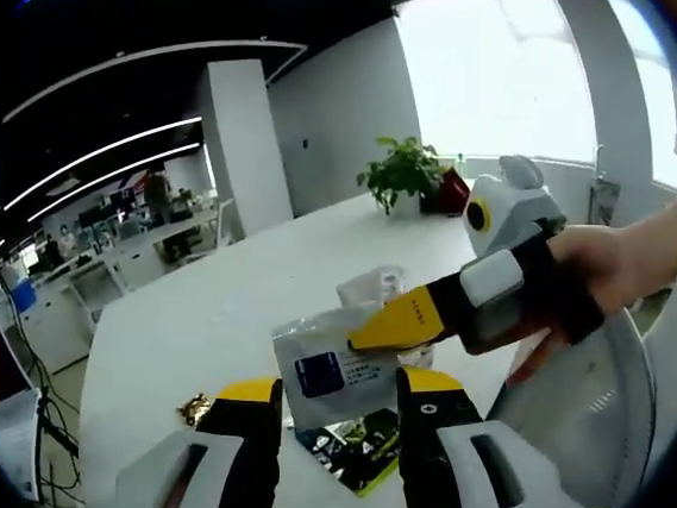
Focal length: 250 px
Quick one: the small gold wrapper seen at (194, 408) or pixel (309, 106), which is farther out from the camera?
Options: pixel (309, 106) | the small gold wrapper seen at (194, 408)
pixel (309, 106)
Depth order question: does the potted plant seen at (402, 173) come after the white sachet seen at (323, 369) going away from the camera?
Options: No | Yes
Yes
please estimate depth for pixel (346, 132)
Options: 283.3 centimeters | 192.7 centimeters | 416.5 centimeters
283.3 centimeters
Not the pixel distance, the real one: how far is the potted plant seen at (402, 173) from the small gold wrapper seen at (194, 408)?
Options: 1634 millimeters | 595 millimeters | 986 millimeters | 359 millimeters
986 millimeters
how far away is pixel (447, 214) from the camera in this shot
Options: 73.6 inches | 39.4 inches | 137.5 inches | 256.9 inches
39.4 inches
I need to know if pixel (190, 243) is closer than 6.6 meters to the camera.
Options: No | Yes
Yes
